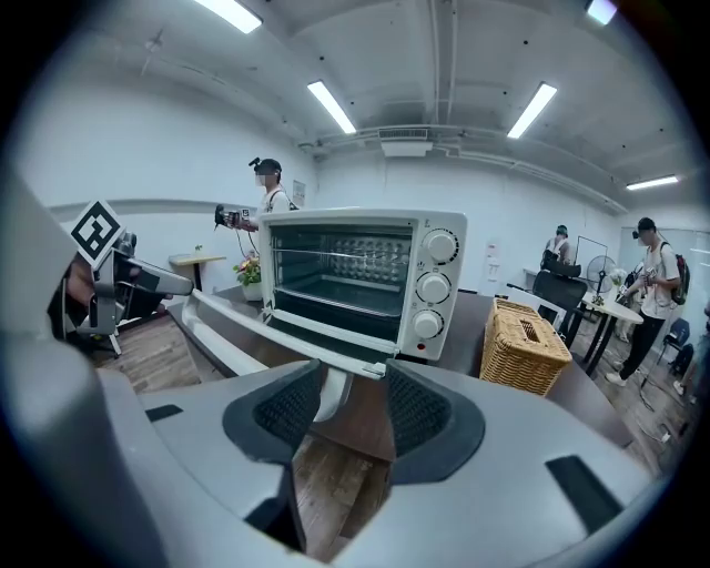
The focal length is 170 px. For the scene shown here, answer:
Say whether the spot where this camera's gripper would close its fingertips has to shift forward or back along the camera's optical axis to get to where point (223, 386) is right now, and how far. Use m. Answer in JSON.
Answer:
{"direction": "back", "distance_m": 0.052}

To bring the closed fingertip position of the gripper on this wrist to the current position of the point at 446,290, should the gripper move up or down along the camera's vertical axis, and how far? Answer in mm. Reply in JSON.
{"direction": "up", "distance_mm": 39}

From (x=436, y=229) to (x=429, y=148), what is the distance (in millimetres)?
3706

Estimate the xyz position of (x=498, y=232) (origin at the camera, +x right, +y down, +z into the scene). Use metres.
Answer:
(2.955, -0.980, 2.740)

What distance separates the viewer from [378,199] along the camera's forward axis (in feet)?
11.817

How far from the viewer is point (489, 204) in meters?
2.704

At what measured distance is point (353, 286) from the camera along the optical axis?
505mm

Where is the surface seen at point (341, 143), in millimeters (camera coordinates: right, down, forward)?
(-284, -2937, 3012)

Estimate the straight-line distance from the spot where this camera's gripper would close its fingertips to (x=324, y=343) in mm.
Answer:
244

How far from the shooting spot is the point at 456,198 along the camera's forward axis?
2.955 m

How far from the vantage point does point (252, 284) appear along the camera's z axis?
491 millimetres

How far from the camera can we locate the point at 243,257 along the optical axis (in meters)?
2.617

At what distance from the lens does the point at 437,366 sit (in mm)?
276

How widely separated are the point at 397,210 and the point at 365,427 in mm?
302

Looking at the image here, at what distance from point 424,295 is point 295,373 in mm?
208

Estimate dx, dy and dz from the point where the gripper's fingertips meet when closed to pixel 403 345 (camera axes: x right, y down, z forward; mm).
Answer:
(93, 63, 172)

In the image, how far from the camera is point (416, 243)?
0.785ft

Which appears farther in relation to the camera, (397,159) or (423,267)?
(397,159)

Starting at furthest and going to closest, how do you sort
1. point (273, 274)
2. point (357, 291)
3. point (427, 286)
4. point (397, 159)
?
1. point (397, 159)
2. point (357, 291)
3. point (273, 274)
4. point (427, 286)

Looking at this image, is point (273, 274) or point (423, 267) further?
point (273, 274)

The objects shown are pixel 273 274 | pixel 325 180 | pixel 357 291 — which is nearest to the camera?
pixel 273 274

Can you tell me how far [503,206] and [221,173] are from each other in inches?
200.54

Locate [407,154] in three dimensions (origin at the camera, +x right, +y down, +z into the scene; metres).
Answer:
(1.151, -2.711, 3.035)

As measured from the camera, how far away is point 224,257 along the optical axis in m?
2.258

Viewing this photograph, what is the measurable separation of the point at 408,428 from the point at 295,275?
0.449 m

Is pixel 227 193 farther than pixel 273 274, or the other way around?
pixel 227 193

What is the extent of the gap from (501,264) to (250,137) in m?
5.352
